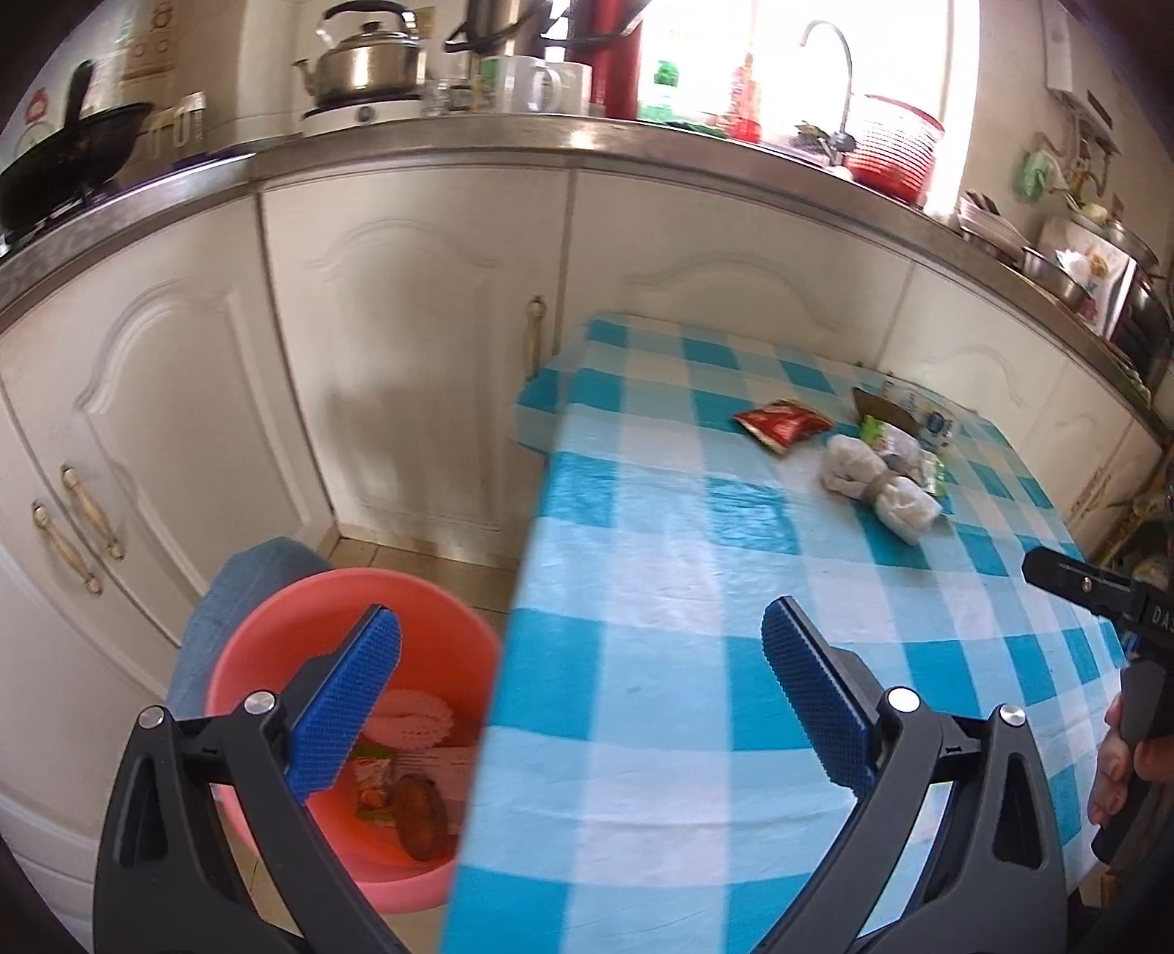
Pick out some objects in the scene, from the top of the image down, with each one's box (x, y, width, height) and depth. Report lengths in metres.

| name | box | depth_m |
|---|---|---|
| metal faucet | [799, 19, 57, 146] | 0.556 |
| red snack packet | [732, 400, 102, 54] | 0.312 |
| green snack packet | [860, 415, 86, 83] | 0.281 |
| pink plastic basin | [206, 569, 295, 345] | 0.317 |
| green snack packet | [348, 738, 47, 85] | 0.346 |
| brown potato | [390, 773, 58, 88] | 0.306 |

